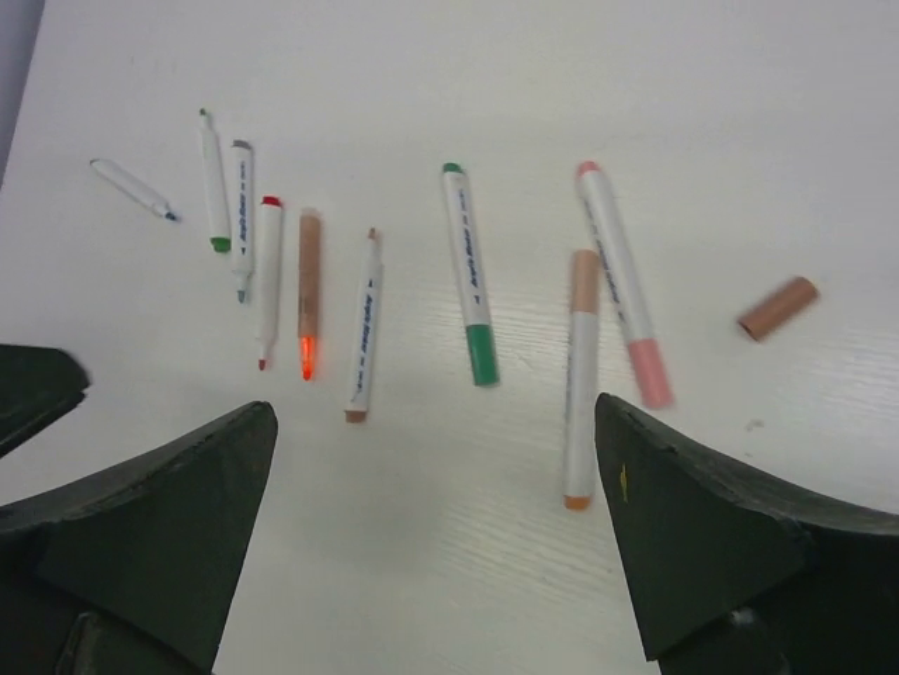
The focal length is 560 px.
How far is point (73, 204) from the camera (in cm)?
45.5
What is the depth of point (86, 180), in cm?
45.1
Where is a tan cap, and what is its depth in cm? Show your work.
Position in the image: (797, 294)
Edges: (746, 331), (811, 284)
Size in pixels = sqrt((811 - 746)^2 + (331 - 284)^2) = 80 px
True size: about 3.1 cm
Distance = focal length * true size / size in pixels = 560 * 3.1 / 80 = 21.7 cm
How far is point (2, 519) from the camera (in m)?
0.074
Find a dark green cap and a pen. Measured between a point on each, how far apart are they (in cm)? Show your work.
Dark green cap: pixel (482, 350), depth: about 28.1 cm
Pen: pixel (372, 270), depth: about 31.9 cm
Difference across the image: about 7.6 cm
Depth difference = 31.9 - 28.1 = 3.8 cm
Straight-line distance = sqrt(difference across the image^2 + depth difference^2) = sqrt(7.6^2 + 3.8^2) = 8.5 cm
